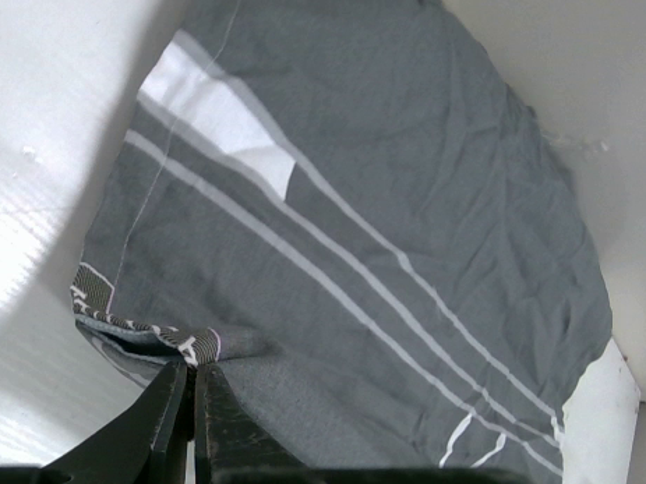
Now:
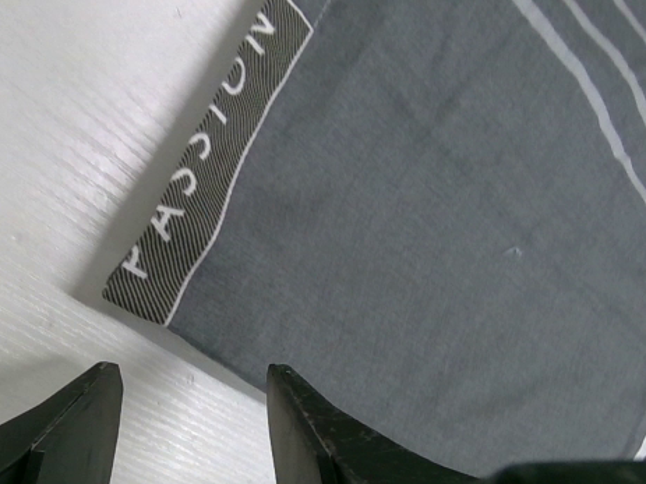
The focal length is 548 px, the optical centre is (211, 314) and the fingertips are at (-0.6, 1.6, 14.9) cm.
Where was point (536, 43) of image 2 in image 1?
[285, 264]
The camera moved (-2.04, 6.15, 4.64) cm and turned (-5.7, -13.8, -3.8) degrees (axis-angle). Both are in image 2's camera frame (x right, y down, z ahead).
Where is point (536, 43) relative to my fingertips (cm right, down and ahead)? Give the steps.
Same point in image 1: (285, 264)
Lens distortion: small
Corrected for the turn = (285, 264) rotated by (5.7, 13.8, 3.8) degrees = (434, 213)
Parallax in y = 213 - 43 = 170 px
Pixels from centre = 213 - 314 = -101 px
Depth = (focal length · move down - pixels from centre · move ahead) / parallax = (548 · 6.15 - (-101) · 4.64) / 170 = (3370.2 - (-468.64)) / 170 = 3838.84 / 170 = 22.6 cm
Right of the camera ≈ 13.6 cm
Down from the camera ≈ -11.3 cm
From the fingertips = (right, down, depth) - fingertips = (13.6, -11.3, 22.6) - (-0.6, 1.6, 14.9) = (14.2, -12.9, 7.7) cm
If I closed now, would that point be between the fingertips? no
